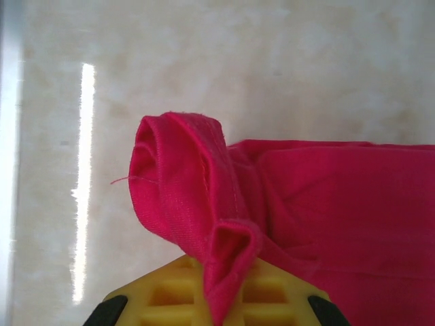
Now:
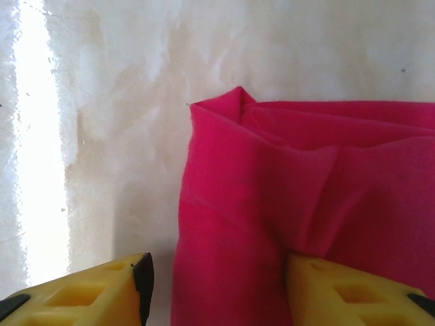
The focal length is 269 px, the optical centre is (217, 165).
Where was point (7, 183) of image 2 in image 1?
[104, 213]
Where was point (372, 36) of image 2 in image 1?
[305, 139]
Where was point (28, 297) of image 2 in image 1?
on the gripper
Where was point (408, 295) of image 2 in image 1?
on the gripper
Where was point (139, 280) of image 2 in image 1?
on the gripper
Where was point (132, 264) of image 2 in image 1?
on the gripper
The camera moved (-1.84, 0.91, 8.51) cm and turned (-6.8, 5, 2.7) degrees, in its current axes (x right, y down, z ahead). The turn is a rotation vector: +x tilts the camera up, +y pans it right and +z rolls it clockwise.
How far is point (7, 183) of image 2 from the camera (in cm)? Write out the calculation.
Same point in image 1: (104, 213)
Lens distortion: small
With the camera's turn undone = (104, 213) rotated by (6.8, -5, -2.7) degrees = (79, 188)
Disparity in x = 79 - 7 = 72 px
Pixels from centre = 79 - 217 = -138 px
Depth = (focal length * move right - pixels from centre * move ahead) / disparity = (269 * (-1.84) - (-138) * 8.51) / 72 = (-494.96 - (-1174.38)) / 72 = 679.42 / 72 = 9.4 cm
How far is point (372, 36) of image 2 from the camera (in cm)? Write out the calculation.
Same point in image 1: (305, 139)
Lens distortion: small
With the camera's turn undone = (305, 139) rotated by (6.8, -5, -2.7) degrees = (279, 104)
Disparity in x = 279 - 372 = -93 px
Pixels from centre = 279 - 217 = 62 px
Depth = (focal length * move right - pixels from centre * move ahead) / disparity = (269 * (-1.84) - 62 * 8.51) / (-93) = (-494.96 - 527.62) / (-93) = -1022.58 / (-93) = 11.0 cm
